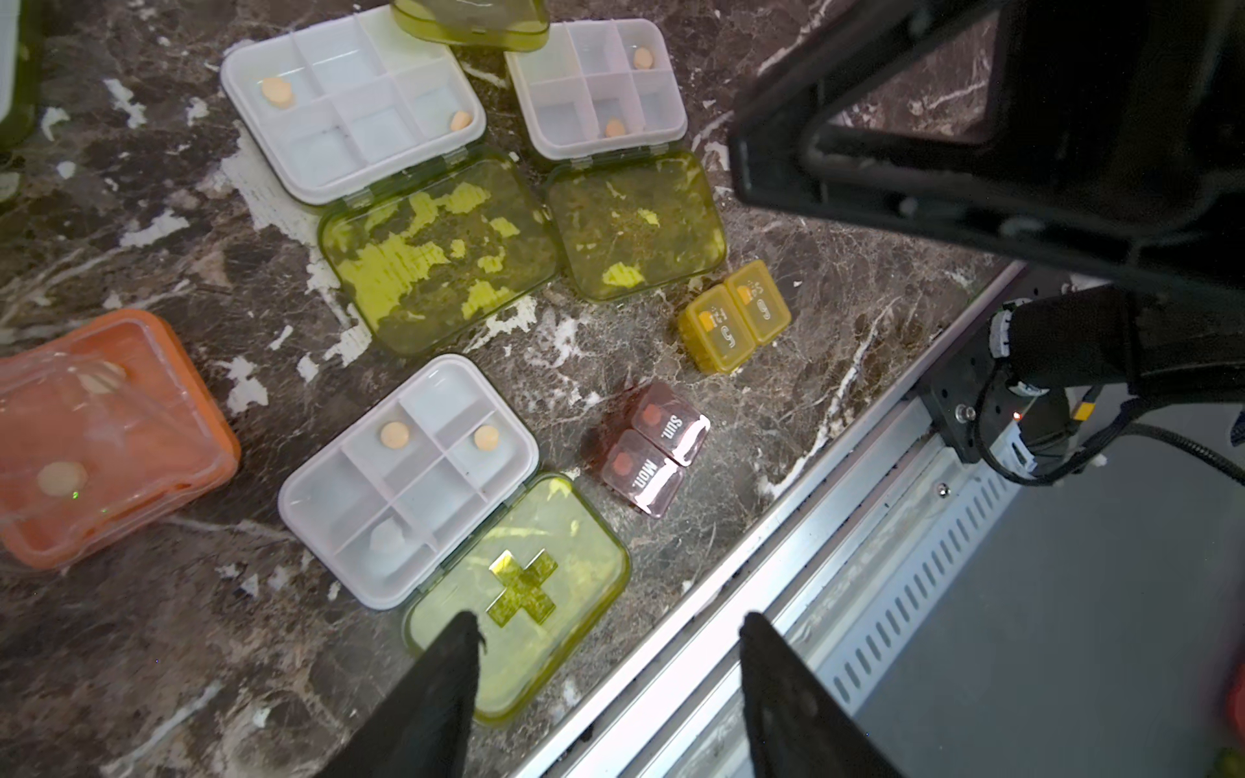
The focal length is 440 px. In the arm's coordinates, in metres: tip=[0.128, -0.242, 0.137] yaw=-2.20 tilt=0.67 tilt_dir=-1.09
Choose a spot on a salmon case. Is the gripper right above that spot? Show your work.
Salmon case: at (100, 431)
Going straight down, the gripper lands at: (521, 529)
Gap right in the picture: about -0.154 m
Gap up in the picture: about 0.044 m
Picture right, in the arm's axes = (cos(yaw), sin(yaw)) = (cos(-2.20), sin(-2.20)) = (-0.589, -0.808)
Picture up, in the arm's axes = (-sin(yaw), cos(yaw)) = (0.808, -0.589)
Move = gap right * picture right + gap up * picture up = -0.154 * (-0.589, -0.808) + 0.044 * (0.808, -0.589) = (0.126, 0.099) m
Target = tip + move = (0.128, -0.242) + (0.126, 0.099) = (0.254, -0.143) m
Distance to move = sqrt(0.126^2 + 0.099^2) = 0.160 m
Lined up (within 0.02 m)? 0.160 >= 0.02, so no
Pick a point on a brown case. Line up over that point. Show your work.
Brown case: at (651, 448)
Going straight down, the gripper lands at: (521, 529)
Gap right in the picture: about 0.060 m
Gap up in the picture: about 0.037 m
Picture right, in the arm's axes = (cos(yaw), sin(yaw)) = (cos(-2.20), sin(-2.20)) = (-0.589, -0.808)
Picture up, in the arm's axes = (-sin(yaw), cos(yaw)) = (0.808, -0.589)
Move = gap right * picture right + gap up * picture up = 0.060 * (-0.589, -0.808) + 0.037 * (0.808, -0.589) = (-0.005, -0.070) m
Target = tip + move = (0.128, -0.242) + (-0.005, -0.070) = (0.123, -0.312) m
Distance to move = sqrt((-0.005)^2 + (-0.070)^2) = 0.070 m
Lined up before moving (within 0.02 m)? 0.070 >= 0.02, so no
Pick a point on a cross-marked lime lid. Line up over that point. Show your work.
Cross-marked lime lid: at (519, 593)
Going straight down, the gripper lands at: (521, 529)
Gap right in the picture: about -0.001 m
Gap up in the picture: about -0.028 m
Picture right, in the arm's axes = (cos(yaw), sin(yaw)) = (cos(-2.20), sin(-2.20)) = (-0.589, -0.808)
Picture up, in the arm's axes = (-sin(yaw), cos(yaw)) = (0.808, -0.589)
Move = gap right * picture right + gap up * picture up = -0.001 * (-0.589, -0.808) + (-0.028) * (0.808, -0.589) = (-0.022, 0.017) m
Target = tip + move = (0.128, -0.242) + (-0.022, 0.017) = (0.106, -0.225) m
Distance to move = sqrt((-0.022)^2 + 0.017^2) = 0.028 m
Lined up before moving (within 0.02 m)? 0.028 >= 0.02, so no
